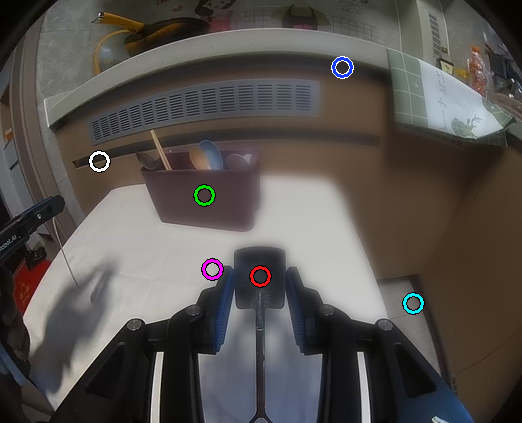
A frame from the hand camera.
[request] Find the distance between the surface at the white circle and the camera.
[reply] 433 mm
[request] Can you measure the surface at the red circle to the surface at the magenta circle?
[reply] 151 mm
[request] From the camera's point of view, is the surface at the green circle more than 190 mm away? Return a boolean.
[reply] true
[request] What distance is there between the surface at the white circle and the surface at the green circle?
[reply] 446 mm
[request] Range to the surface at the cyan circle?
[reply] 657 mm
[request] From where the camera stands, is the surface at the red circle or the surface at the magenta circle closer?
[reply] the surface at the red circle
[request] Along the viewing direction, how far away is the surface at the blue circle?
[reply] 286 mm
